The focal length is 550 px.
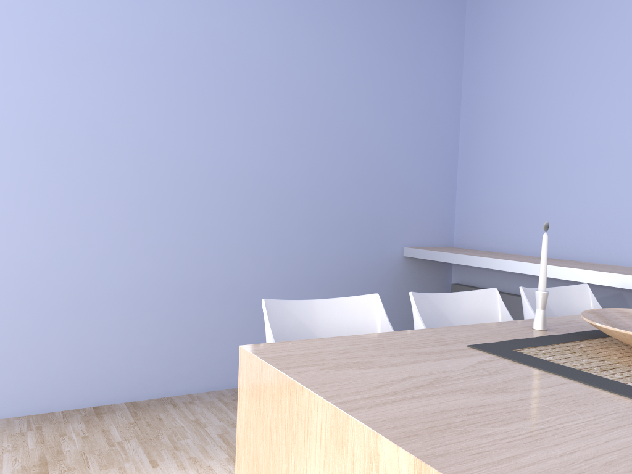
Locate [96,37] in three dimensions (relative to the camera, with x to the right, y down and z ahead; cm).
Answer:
(-110, -100, 275)

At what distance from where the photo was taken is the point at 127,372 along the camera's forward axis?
2.93 meters

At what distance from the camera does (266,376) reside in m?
1.25

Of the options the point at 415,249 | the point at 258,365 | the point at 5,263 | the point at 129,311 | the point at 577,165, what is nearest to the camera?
the point at 258,365

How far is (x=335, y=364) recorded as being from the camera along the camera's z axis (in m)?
1.25

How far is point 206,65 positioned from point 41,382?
1.86m

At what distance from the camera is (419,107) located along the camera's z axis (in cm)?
378

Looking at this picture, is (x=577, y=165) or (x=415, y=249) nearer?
(x=577, y=165)

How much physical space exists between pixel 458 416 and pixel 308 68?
275cm

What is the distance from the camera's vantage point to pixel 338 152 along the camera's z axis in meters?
3.49

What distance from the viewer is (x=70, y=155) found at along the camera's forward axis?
2724 millimetres

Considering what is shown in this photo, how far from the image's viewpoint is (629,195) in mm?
2886

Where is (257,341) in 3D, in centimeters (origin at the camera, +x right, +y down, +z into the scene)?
(-35, 63, 329)

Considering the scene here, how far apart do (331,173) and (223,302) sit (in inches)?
41.2

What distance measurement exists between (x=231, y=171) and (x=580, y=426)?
2.50 meters

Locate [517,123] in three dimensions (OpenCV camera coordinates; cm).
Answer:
(130, -73, 353)

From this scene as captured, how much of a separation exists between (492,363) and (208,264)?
2.07m

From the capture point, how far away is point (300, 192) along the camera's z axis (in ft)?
11.1

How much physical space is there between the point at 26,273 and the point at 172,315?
761 mm

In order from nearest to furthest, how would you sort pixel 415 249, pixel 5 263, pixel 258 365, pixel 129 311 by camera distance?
pixel 258 365 < pixel 5 263 < pixel 129 311 < pixel 415 249

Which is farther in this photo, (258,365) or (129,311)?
(129,311)

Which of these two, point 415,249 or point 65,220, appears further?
point 415,249

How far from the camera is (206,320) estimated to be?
3124mm
